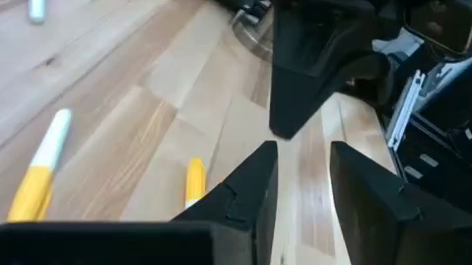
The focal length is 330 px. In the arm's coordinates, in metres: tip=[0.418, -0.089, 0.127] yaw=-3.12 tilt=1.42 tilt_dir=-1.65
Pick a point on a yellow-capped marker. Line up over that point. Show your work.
Yellow-capped marker: at (196, 177)
Going straight down, the gripper lands: below the picture
Gap right in the picture: about -0.004 m
Gap up in the picture: about 0.096 m
Picture right, in the arm's axes = (cos(yaw), sin(yaw)) = (cos(-3.12), sin(-3.12)) = (-1.000, -0.022)
Picture up, in the arm's axes = (-sin(yaw), cos(yaw)) = (0.022, -1.000)
Move = gap right * picture right + gap up * picture up = -0.004 * (-1.000, -0.022) + 0.096 * (0.022, -1.000) = (0.006, -0.096) m
Target = tip + move = (0.418, -0.089) + (0.006, -0.096) = (0.424, -0.185) m
Length of the move = sqrt(0.006^2 + (-0.096)^2) = 0.096 m
Already lined up (within 0.02 m)? 0.096 >= 0.02, so no
